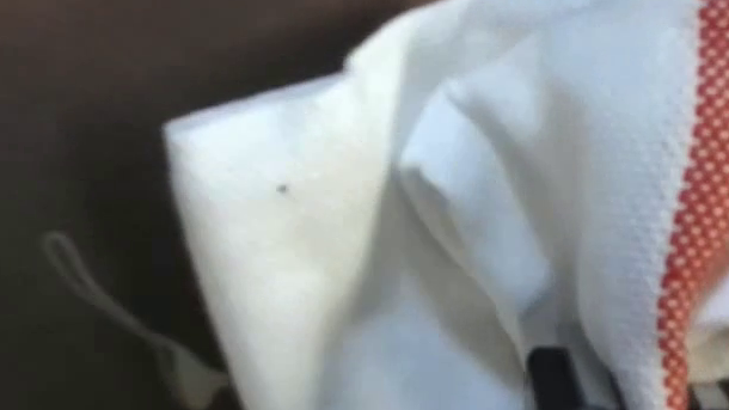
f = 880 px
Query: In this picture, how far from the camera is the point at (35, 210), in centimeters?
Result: 16.1
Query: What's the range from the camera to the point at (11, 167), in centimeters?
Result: 15.9
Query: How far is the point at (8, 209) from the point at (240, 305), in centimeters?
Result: 4.2
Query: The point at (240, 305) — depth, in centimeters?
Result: 16.5
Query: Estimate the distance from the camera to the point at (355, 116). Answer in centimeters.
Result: 16.4
